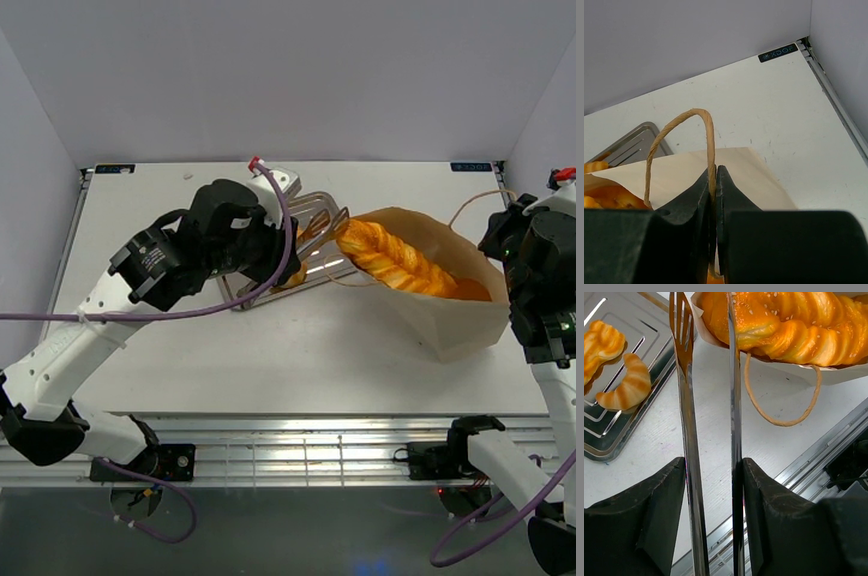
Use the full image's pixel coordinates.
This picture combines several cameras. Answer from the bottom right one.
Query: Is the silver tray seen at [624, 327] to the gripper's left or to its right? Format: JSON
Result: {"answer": "left"}
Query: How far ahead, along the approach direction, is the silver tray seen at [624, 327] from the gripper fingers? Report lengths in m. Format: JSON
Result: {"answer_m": 0.380}
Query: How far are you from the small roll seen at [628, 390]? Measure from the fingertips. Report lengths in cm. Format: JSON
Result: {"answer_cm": 32.9}
